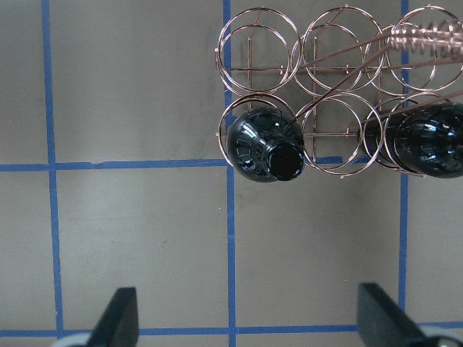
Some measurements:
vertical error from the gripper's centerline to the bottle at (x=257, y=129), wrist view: 7cm up
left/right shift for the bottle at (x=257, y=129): 2cm right
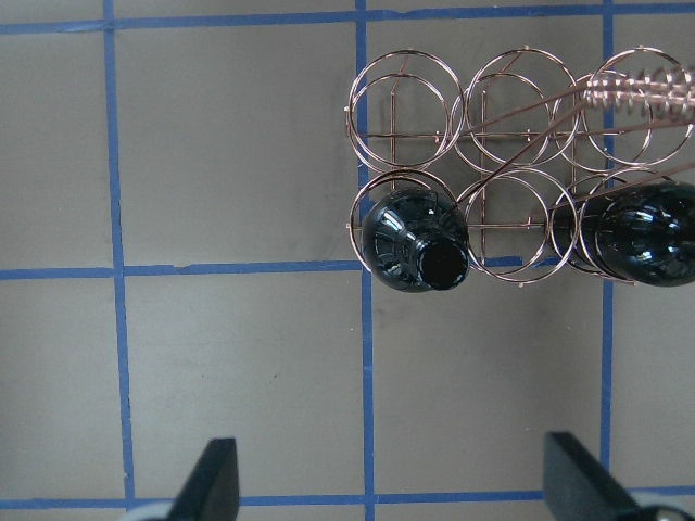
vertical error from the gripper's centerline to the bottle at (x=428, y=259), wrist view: 5cm up
